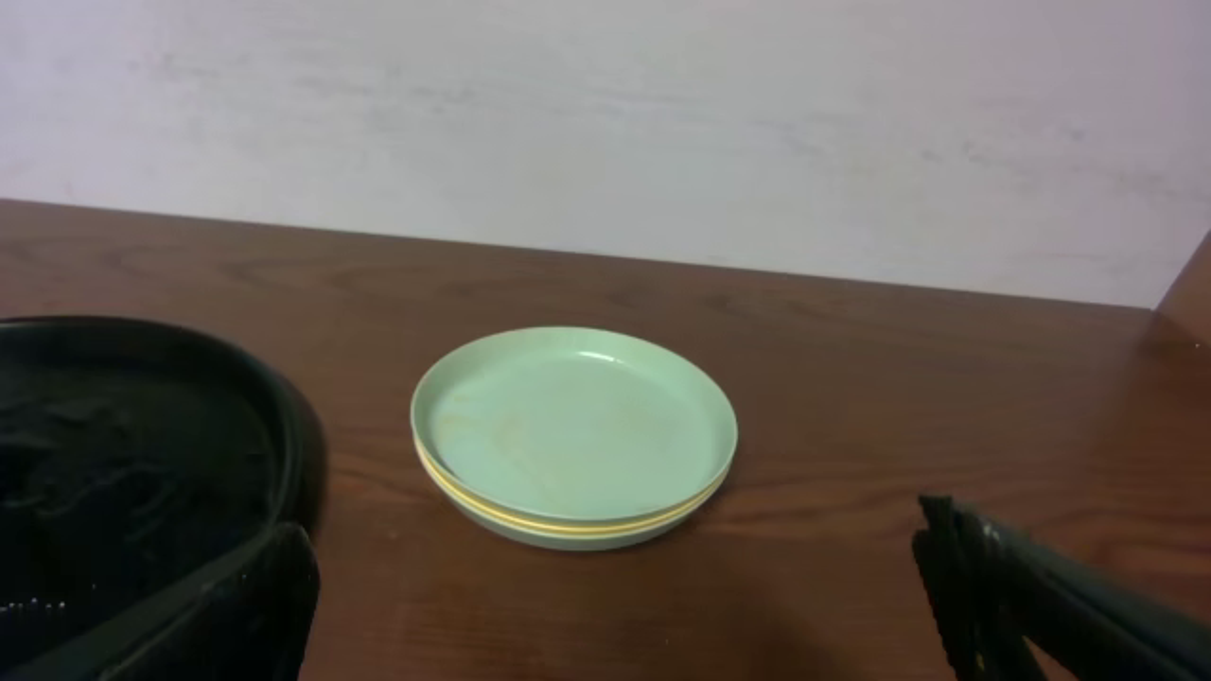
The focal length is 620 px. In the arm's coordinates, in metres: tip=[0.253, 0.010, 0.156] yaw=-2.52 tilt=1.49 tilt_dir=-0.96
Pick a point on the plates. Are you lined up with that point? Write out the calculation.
Plates: pixel (574, 439)
Where the gripper would land if lowered straight down: below the image
Offset right in the image: about -0.003 m
Offset up in the image: about 0.221 m
Image right, in the arm's axes = (cos(yaw), sin(yaw)) = (cos(-2.52), sin(-2.52)) = (-0.813, -0.582)
Image up, in the arm's axes = (-sin(yaw), cos(yaw)) = (0.582, -0.813)
Move = offset right * image right + offset up * image up = -0.003 * (-0.813, -0.582) + 0.221 * (0.582, -0.813) = (0.131, -0.178) m
Goal = tip + move = (0.253, 0.010) + (0.131, -0.178) = (0.384, -0.168) m
Distance to move = sqrt(0.131^2 + (-0.178)^2) = 0.221 m
Lined up (within 0.02 m)? 0.221 >= 0.02, so no
